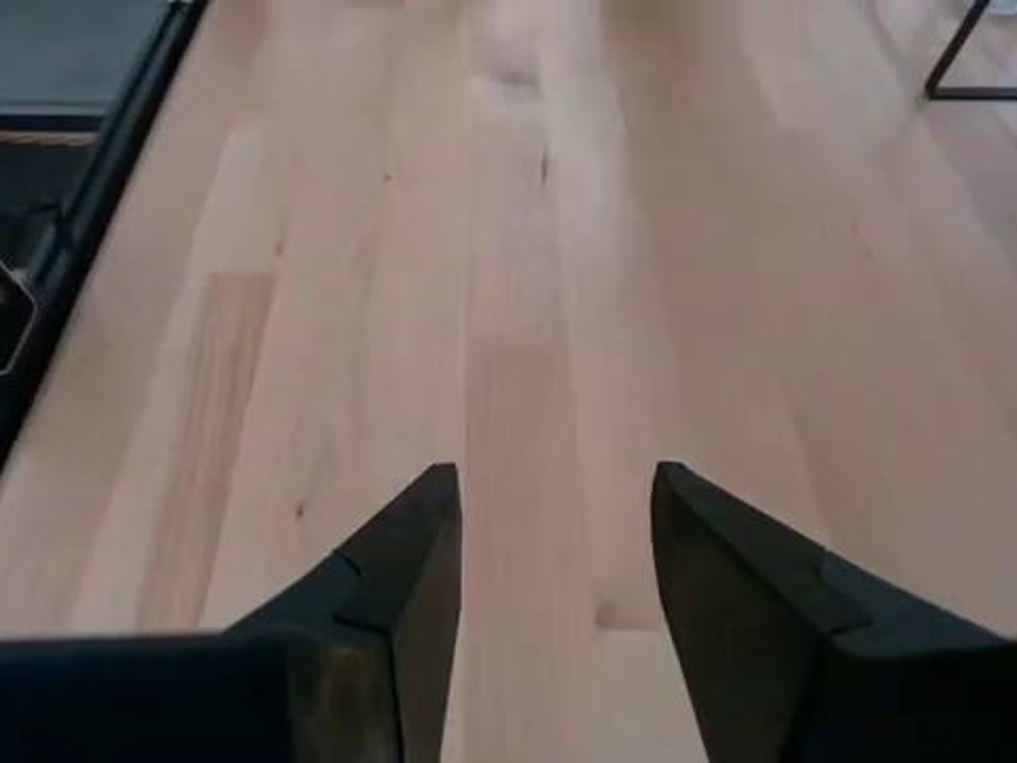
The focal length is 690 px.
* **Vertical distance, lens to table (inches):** 9.9
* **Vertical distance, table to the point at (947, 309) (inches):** 0.0
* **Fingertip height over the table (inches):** 6.0
